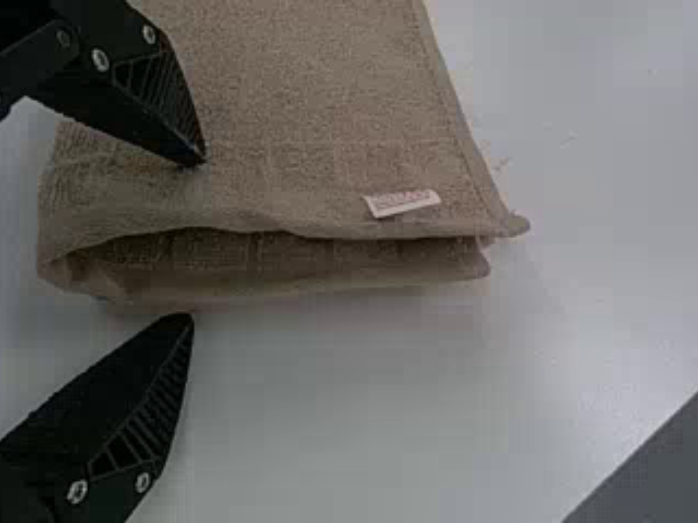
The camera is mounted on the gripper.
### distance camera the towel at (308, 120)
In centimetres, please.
About 22.3 centimeters.

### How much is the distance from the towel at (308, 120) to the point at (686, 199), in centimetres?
About 21.2 centimeters.

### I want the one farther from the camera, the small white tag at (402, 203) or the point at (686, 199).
The point at (686, 199).

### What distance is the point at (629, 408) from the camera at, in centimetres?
About 18.4 centimeters.

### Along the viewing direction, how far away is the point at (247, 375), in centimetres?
About 17.1 centimeters.

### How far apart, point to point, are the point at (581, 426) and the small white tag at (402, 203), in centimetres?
About 11.4 centimeters.

